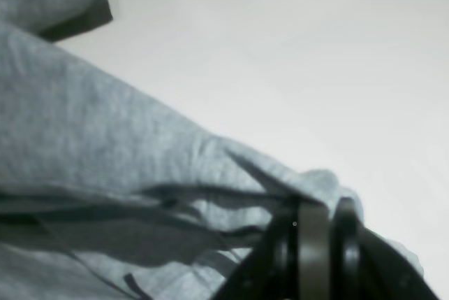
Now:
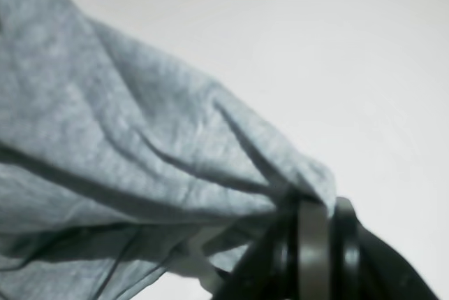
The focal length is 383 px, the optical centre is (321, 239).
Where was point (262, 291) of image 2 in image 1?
on the gripper
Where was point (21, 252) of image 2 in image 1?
out of view
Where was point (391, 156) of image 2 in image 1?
out of view
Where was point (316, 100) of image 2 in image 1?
out of view
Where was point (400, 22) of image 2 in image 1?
out of view
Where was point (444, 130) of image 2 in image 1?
out of view
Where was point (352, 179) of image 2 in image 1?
out of view
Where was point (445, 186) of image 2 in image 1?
out of view
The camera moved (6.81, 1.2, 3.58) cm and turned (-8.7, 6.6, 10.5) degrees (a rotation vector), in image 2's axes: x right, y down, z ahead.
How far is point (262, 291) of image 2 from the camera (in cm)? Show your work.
In image 1: it moves with the camera, so can't triangulate
Depth ≈ 8.1 cm
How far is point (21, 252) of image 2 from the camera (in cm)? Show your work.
In image 1: out of view, so can't triangulate
Depth ≈ 17.2 cm
